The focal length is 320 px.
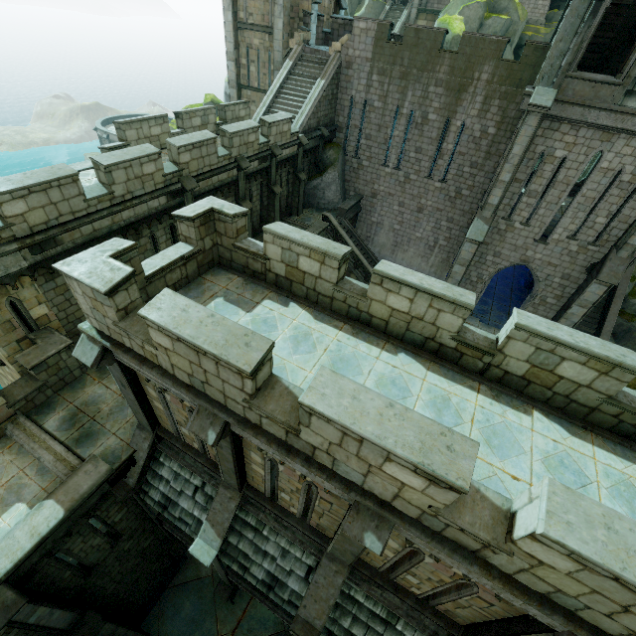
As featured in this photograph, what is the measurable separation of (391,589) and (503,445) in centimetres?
457

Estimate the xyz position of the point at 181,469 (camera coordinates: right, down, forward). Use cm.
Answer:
(-419, 465, 976)

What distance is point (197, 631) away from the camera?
13.9 m

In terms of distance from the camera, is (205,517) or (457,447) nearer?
(457,447)

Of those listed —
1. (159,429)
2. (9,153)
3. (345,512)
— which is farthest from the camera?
(9,153)

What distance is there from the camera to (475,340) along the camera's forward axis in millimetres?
6496

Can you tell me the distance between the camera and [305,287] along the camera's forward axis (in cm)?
781

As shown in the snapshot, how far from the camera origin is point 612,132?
45.9ft

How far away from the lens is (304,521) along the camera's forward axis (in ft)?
26.6

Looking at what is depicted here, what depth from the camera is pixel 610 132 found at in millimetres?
14016

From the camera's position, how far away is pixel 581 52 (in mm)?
13070

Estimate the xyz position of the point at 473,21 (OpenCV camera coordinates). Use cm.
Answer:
(1614, -3078, 3300)

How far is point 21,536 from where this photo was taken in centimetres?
751

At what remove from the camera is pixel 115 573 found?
11.6 metres

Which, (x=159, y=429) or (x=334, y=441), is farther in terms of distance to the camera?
(x=159, y=429)

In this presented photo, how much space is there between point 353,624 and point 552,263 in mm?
19221

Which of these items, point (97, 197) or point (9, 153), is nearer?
point (97, 197)

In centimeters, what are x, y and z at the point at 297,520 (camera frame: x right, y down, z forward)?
(-52, 515, 809)

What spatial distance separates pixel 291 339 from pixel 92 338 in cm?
408

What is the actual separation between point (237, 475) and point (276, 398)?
3877 mm

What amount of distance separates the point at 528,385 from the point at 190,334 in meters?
6.44

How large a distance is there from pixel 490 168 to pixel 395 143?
6278 millimetres

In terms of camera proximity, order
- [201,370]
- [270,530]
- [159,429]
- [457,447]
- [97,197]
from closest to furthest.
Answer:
[457,447], [201,370], [270,530], [159,429], [97,197]
